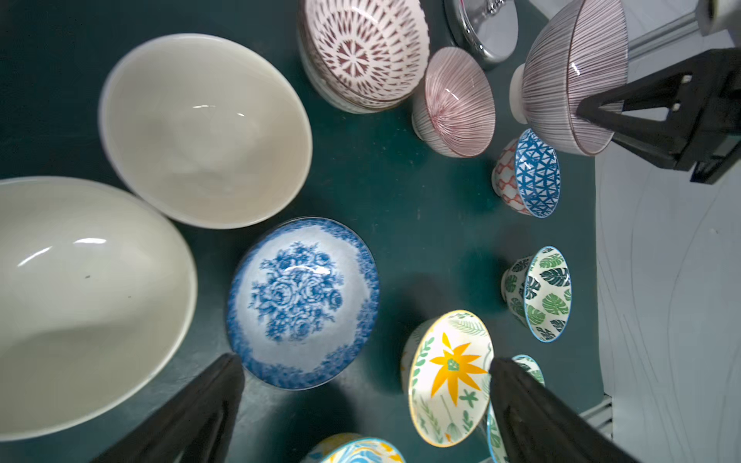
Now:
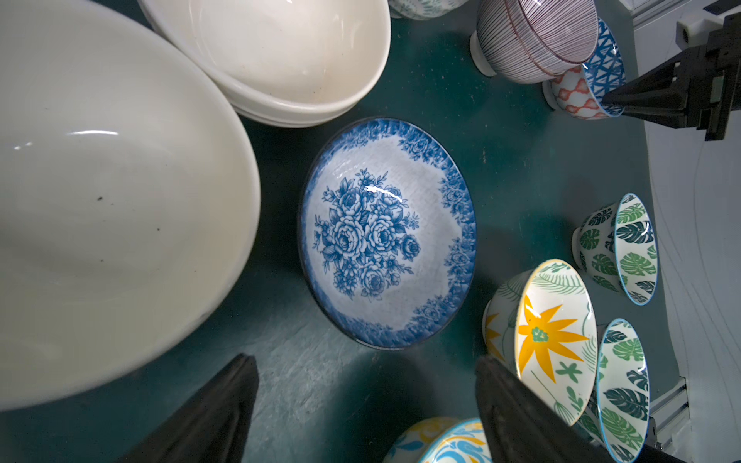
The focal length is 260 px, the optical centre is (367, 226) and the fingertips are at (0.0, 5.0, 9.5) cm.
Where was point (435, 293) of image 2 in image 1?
[345, 341]
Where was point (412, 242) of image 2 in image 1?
[337, 295]
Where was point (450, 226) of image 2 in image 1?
[363, 288]
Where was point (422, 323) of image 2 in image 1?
[327, 367]
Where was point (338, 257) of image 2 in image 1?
[273, 310]
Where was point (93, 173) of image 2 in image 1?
[81, 263]
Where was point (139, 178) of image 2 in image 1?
[116, 261]
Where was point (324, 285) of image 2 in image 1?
[252, 337]
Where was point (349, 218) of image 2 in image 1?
[285, 277]
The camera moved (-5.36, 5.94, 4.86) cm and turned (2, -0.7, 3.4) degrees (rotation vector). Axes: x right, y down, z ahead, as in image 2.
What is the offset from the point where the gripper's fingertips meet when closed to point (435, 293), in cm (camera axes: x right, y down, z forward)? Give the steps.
Match in image 1: (345, 341)
Lens distortion: small
Corrected for the turn = (345, 341) rotated by (-2, 0.7, -3.4) degrees = (355, 353)
Parallax in x = 355 - 435 = -80 px
Pixels from centre = 355 - 367 = -12 px
Depth = (focal length · move right - pixels from centre · move ahead) / parallax = (260 · (-5.36) - (-12) · 4.86) / (-80) = (-1393.6 - (-58.32)) / (-80) = -1335.28 / (-80) = 16.7 cm
Right of the camera ≈ 4.4 cm
Down from the camera ≈ 4.0 cm
Offset = (right, down, depth) - fingertips = (4.4, 4.0, 16.7) - (0.0, 5.0, 9.5) = (4.4, -1.0, 7.2) cm
Between the fingers? no
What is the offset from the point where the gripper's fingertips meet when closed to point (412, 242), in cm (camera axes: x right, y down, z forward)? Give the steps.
Match in image 1: (337, 295)
Lens distortion: small
Corrected for the turn = (337, 295) rotated by (-2, 0.7, -3.4) degrees = (344, 306)
Parallax in x = 344 - 412 = -68 px
Pixels from centre = 344 - 367 = -23 px
Depth = (focal length · move right - pixels from centre · move ahead) / parallax = (260 · (-5.36) - (-23) · 4.86) / (-68) = (-1393.6 - (-111.78)) / (-68) = -1281.82 / (-68) = 18.9 cm
Right of the camera = (x - centre x) · depth / focal length = (412 - 367) · 18.9 / 260 = 3.3 cm
Down from the camera = (y - centre y) · depth / focal length = (242 - 226) · 18.9 / 260 = 1.2 cm
Offset = (right, down, depth) - fingertips = (3.3, 1.2, 18.9) - (0.0, 5.0, 9.5) = (3.3, -3.8, 9.4) cm
Between the fingers? no
